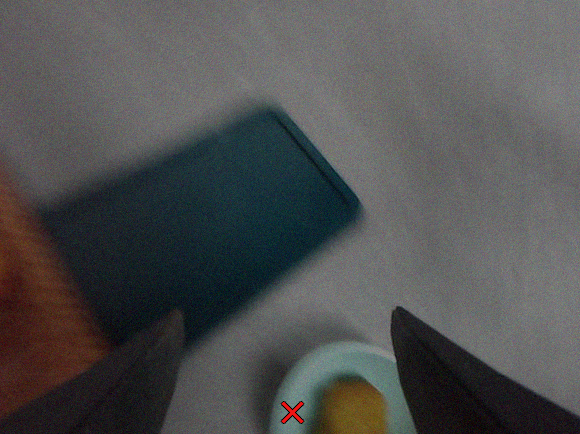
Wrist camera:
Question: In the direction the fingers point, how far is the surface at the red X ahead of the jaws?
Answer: 6.4 inches

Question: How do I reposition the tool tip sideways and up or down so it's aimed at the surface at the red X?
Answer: right: 0.1 inches, down: 7.6 inches

